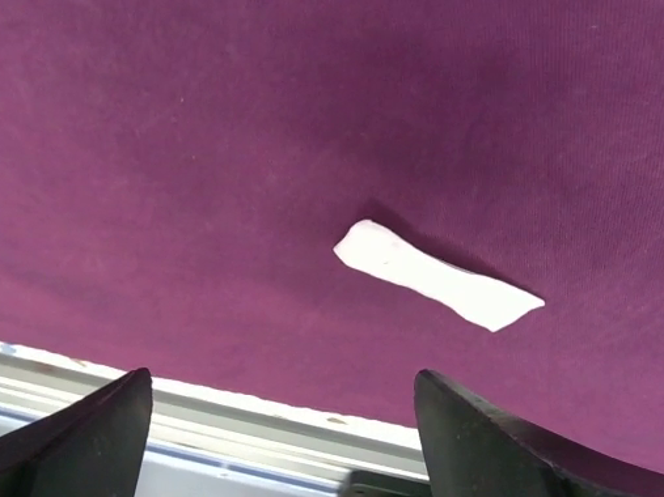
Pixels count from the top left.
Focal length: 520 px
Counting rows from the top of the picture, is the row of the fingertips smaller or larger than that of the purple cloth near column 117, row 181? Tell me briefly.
The row number is larger for the fingertips.
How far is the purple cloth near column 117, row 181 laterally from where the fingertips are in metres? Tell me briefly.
0.052 m to the left, more or less.
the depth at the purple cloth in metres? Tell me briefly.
It's about 0.162 m away.
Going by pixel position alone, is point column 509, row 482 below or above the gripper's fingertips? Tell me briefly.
Point column 509, row 482 appears below the gripper's fingertips in the photo.
